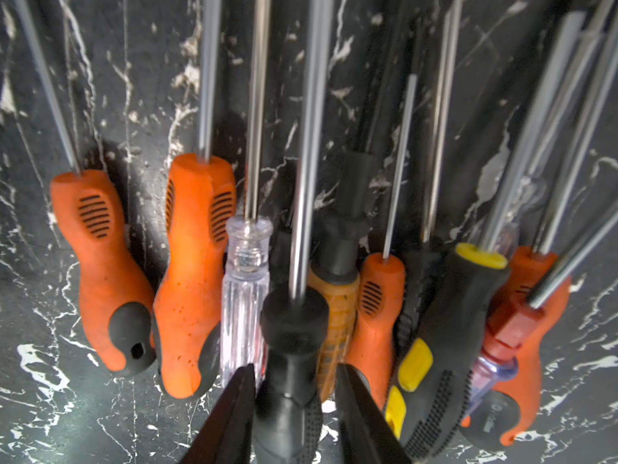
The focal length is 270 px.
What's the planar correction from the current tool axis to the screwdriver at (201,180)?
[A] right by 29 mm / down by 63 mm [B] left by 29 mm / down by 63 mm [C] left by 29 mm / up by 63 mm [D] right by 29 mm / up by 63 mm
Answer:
[C] left by 29 mm / up by 63 mm
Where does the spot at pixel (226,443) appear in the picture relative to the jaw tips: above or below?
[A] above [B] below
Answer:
[B] below
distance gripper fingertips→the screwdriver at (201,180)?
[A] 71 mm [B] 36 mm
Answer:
[A] 71 mm
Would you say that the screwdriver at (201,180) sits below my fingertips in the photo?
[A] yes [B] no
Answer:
[B] no
